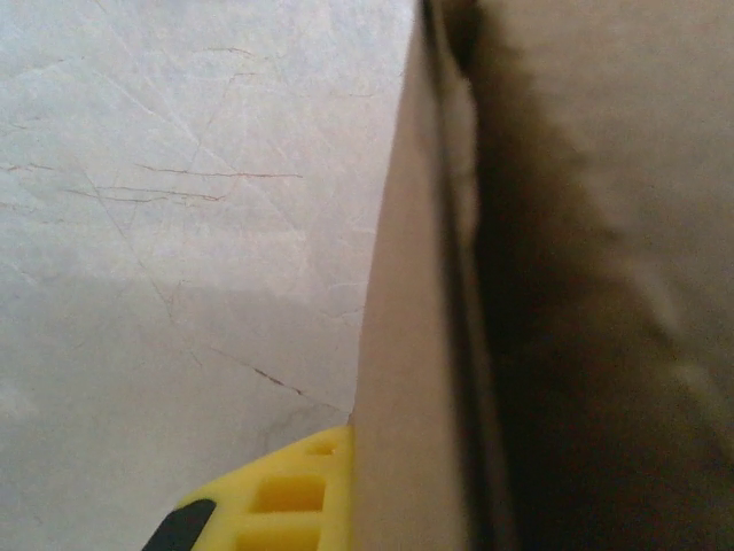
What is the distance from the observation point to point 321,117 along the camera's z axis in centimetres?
14.8

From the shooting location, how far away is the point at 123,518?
0.100 m

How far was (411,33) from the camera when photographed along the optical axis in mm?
183

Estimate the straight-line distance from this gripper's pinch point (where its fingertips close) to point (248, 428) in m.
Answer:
0.043

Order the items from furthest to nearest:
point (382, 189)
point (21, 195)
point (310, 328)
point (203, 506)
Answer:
point (382, 189) > point (310, 328) > point (21, 195) > point (203, 506)

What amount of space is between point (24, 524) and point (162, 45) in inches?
4.47

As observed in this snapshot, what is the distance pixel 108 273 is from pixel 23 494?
47mm

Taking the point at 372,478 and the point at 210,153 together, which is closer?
the point at 372,478

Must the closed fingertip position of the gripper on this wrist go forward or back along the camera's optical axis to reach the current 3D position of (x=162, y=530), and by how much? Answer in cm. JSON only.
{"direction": "back", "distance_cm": 3.7}

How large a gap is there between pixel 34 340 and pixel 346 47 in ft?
0.430

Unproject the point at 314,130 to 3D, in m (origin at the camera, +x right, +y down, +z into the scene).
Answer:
(-0.015, -0.048, 0.146)

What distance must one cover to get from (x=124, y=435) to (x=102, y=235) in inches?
1.81

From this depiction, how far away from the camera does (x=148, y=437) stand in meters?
0.105

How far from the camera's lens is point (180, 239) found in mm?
115

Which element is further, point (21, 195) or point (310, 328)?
point (310, 328)

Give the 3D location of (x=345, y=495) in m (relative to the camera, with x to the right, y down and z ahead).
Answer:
(-0.002, 0.031, 0.063)

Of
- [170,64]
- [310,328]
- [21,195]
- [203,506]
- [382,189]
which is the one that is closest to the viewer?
[203,506]

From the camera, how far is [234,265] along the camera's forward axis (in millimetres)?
124

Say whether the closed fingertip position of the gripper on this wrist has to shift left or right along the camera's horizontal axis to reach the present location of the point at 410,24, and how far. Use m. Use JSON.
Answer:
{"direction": "right", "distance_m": 0.020}

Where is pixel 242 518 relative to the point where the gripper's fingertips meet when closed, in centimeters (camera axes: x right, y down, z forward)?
(-1.6, -0.4, -3.5)

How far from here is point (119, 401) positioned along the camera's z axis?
0.102 m

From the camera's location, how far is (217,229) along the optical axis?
121 mm

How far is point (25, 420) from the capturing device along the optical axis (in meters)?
0.091

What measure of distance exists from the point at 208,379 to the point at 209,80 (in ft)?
0.265

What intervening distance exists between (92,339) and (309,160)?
80mm

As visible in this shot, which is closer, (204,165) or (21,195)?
(21,195)

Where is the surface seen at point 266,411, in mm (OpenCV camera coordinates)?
(-26, 38, 126)
